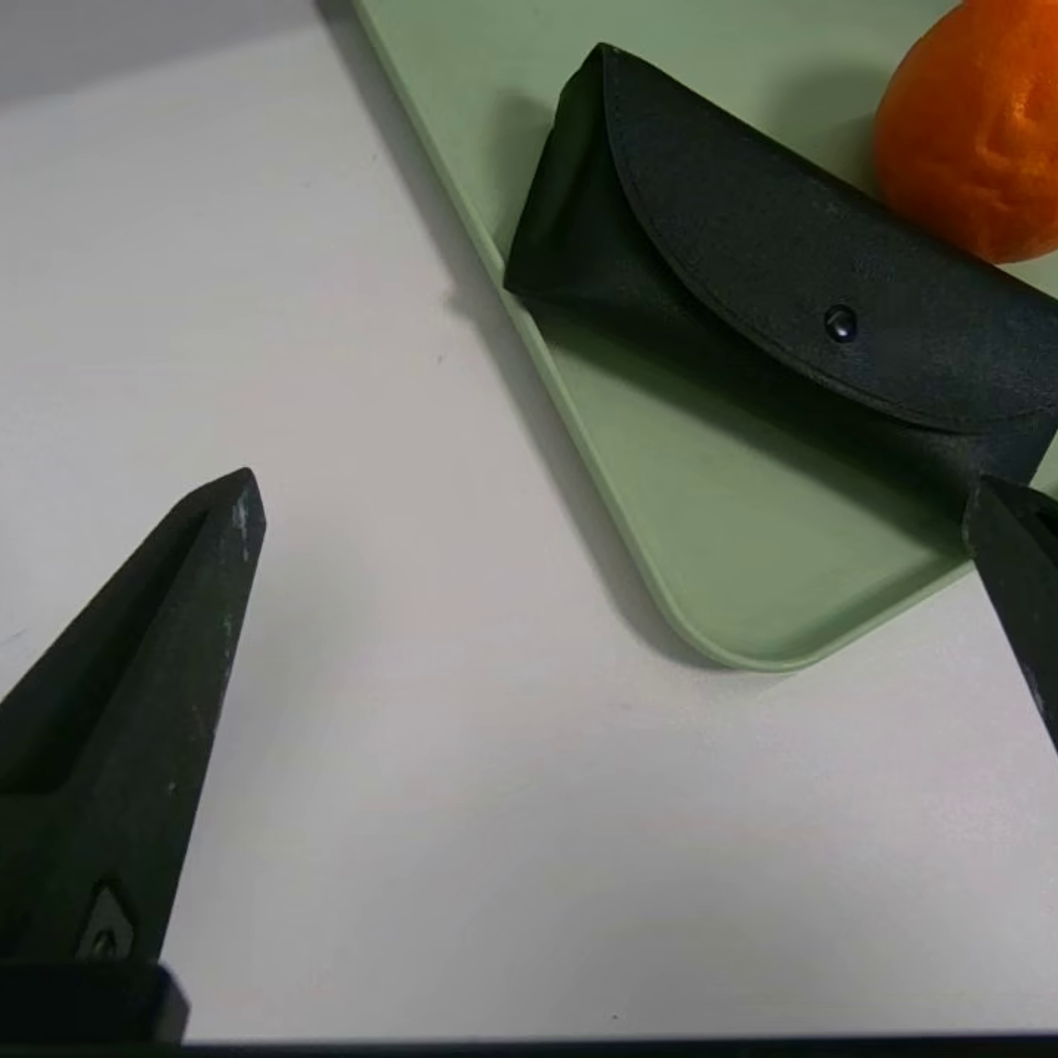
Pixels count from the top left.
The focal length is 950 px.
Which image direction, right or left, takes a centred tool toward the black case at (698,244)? right
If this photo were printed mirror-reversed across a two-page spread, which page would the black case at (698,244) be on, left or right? left
